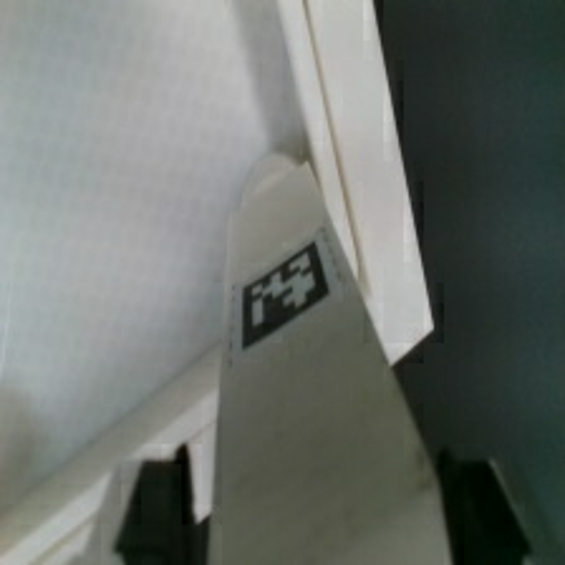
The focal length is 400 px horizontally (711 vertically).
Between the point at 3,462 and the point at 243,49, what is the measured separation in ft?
0.497

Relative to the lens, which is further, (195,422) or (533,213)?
(533,213)

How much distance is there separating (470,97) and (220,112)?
10.7 cm

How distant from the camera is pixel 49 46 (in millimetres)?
153

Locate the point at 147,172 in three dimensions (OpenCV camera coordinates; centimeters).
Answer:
(-5.7, -2.4, 16.5)

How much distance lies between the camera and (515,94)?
17.6 centimetres

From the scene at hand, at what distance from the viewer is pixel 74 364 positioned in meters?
0.177

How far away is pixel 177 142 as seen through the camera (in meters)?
0.164

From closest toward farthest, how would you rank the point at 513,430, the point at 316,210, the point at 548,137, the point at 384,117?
the point at 316,210
the point at 384,117
the point at 548,137
the point at 513,430

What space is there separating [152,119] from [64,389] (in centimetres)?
8.0

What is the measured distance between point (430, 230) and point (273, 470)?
0.459 feet

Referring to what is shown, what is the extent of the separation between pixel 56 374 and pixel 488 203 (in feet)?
0.653

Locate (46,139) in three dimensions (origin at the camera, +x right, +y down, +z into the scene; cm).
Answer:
(-9.5, -3.1, 15.9)

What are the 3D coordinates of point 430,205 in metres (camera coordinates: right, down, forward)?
(0.065, -0.018, 0.181)

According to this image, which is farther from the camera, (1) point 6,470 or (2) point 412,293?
(1) point 6,470

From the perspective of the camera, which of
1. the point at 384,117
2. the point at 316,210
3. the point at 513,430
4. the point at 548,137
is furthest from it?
the point at 513,430

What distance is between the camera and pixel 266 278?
0.106 m

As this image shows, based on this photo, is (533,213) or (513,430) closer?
(533,213)

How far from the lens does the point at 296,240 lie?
0.369 ft

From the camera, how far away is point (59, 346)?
17.5 centimetres

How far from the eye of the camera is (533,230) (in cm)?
18.8

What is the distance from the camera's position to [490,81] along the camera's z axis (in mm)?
173

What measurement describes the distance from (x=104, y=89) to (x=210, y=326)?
2.74 inches
